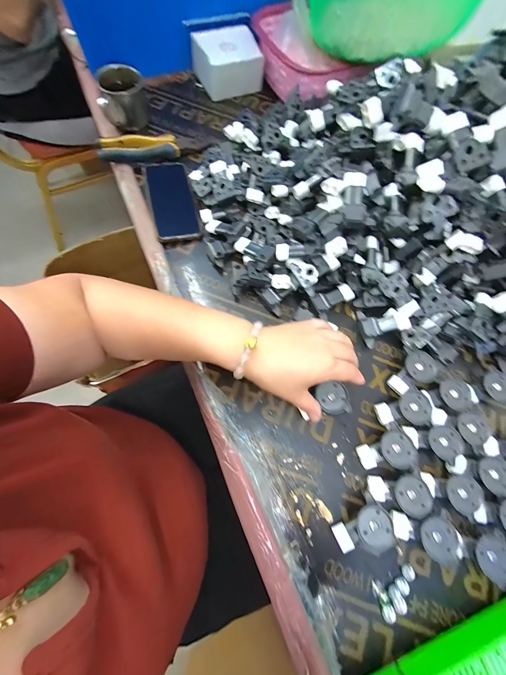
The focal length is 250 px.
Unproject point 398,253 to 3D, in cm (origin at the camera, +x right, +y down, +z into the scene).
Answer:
(21.2, -12.1, 36.7)

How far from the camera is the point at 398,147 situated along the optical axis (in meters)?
0.330

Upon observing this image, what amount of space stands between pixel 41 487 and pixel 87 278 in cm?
22.9

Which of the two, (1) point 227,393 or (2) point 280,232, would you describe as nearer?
(1) point 227,393

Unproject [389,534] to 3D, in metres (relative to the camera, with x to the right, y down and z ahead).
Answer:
(0.156, 0.227, 0.291)

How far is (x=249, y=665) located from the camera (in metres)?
0.625

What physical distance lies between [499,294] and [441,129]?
0.772 ft

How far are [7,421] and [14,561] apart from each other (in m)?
0.091

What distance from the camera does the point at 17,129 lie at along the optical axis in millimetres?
762

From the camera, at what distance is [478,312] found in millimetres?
373

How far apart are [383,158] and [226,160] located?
26.9cm

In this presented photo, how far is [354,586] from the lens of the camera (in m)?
0.296

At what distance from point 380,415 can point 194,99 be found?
69.1cm

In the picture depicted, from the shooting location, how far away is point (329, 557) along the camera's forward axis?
303mm

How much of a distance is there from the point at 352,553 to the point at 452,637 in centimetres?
12.1

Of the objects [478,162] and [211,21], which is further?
[211,21]

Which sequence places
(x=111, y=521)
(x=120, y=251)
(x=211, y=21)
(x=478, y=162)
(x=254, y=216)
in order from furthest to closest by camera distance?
1. (x=120, y=251)
2. (x=211, y=21)
3. (x=254, y=216)
4. (x=478, y=162)
5. (x=111, y=521)

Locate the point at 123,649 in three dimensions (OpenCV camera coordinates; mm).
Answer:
(-87, 210, 170)

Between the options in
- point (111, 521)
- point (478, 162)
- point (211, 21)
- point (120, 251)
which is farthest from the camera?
point (120, 251)

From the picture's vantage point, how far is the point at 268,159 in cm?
41.5

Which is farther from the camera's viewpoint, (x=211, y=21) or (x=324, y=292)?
(x=211, y=21)

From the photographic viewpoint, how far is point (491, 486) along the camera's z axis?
0.318 m

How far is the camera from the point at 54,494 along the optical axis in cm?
17.8
